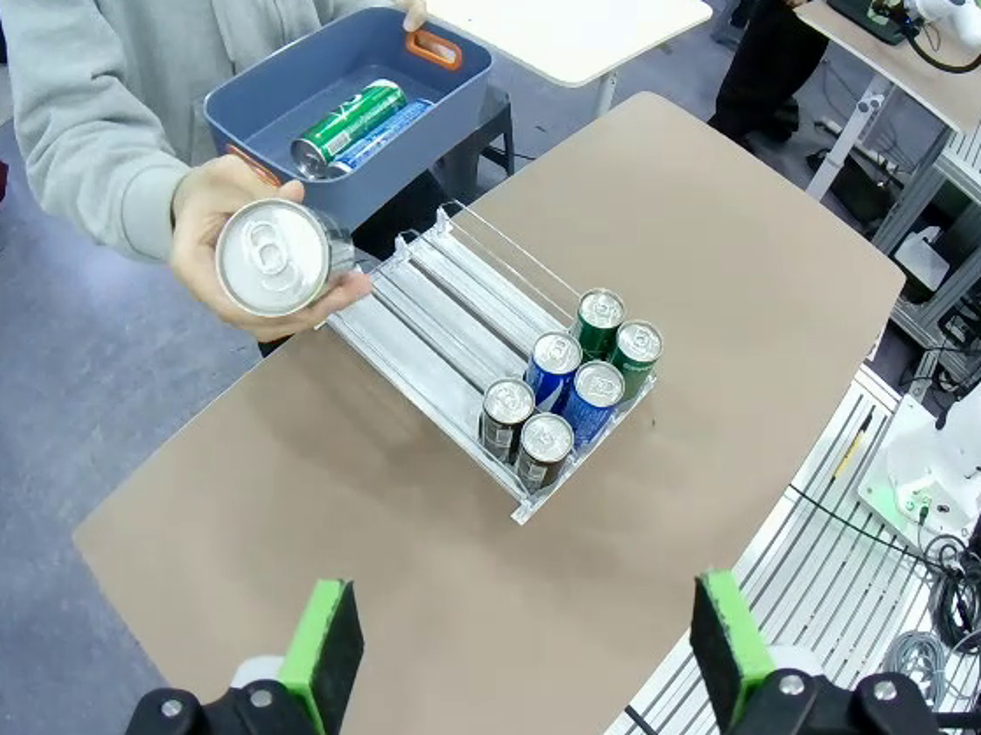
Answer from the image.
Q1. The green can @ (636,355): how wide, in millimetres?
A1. Maybe 44mm.

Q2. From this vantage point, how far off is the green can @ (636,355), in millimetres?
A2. 648mm, roughly.

